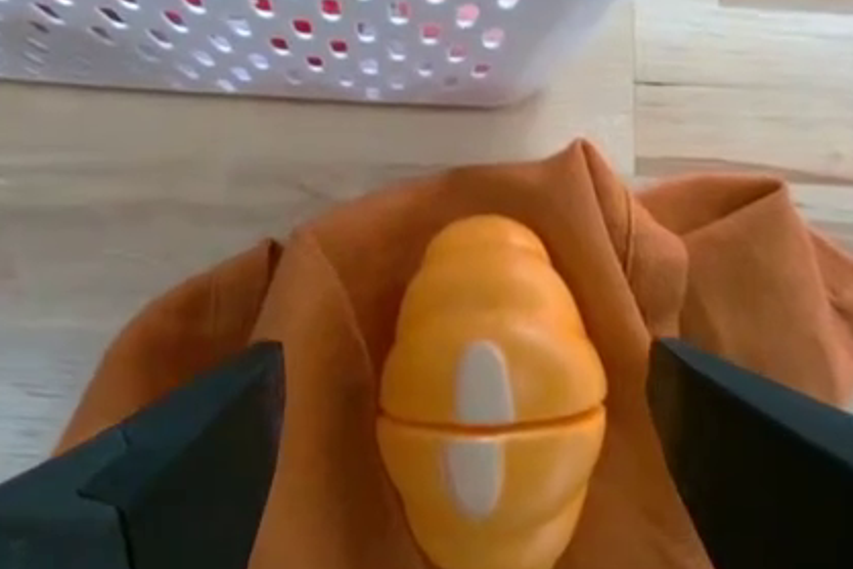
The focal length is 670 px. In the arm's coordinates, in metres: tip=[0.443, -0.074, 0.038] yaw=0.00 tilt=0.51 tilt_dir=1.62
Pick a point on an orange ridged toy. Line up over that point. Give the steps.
Orange ridged toy: at (491, 404)
Spot straight below the gripper: (475, 364)
Offset right in the image ≈ 0.003 m
Offset up in the image ≈ -0.006 m
Image right, in the arm's axes = (cos(yaw), sin(yaw)) = (cos(0.00), sin(0.00)) = (1.000, 0.000)
Image up, in the arm's axes = (-sin(yaw), cos(yaw)) = (0.000, 1.000)
Move = offset right × image right + offset up × image up = 0.003 × (1.000, 0.000) + (-0.006) × (0.000, 1.000) = (0.003, -0.006) m
Target = tip + move = (0.443, -0.074) + (0.003, -0.006) = (0.446, -0.080) m
Distance to move = √(0.003² + (-0.006)²) = 0.007 m
Lined up before the move (within 0.02 m)? 0.007 < 0.02, so yes
